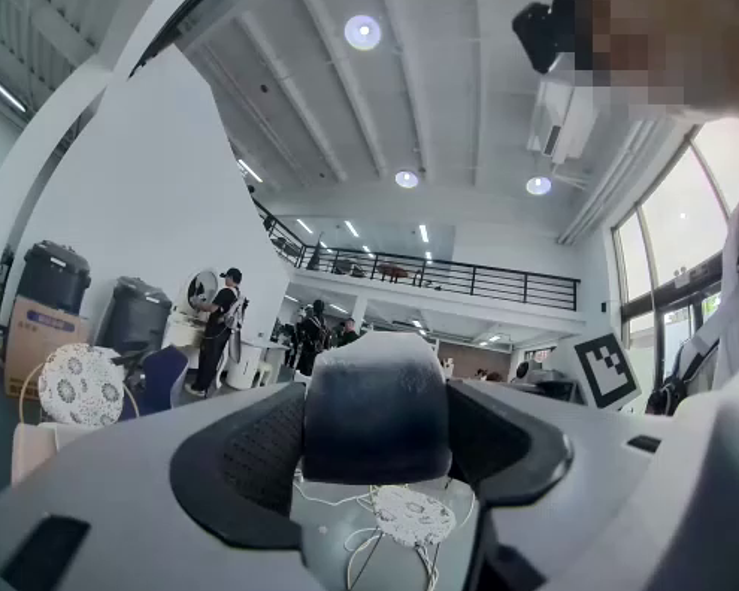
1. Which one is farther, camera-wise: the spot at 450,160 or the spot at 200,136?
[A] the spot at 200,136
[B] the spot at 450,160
[B]
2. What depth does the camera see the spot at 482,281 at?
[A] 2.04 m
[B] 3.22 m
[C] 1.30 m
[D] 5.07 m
[D]
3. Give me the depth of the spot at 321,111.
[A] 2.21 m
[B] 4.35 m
[B]
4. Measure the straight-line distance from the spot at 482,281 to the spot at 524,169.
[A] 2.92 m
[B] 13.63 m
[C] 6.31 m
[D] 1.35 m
[A]
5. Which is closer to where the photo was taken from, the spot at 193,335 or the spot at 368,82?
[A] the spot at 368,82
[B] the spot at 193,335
[B]
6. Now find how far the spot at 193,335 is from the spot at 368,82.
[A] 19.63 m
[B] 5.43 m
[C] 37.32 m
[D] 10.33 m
[B]
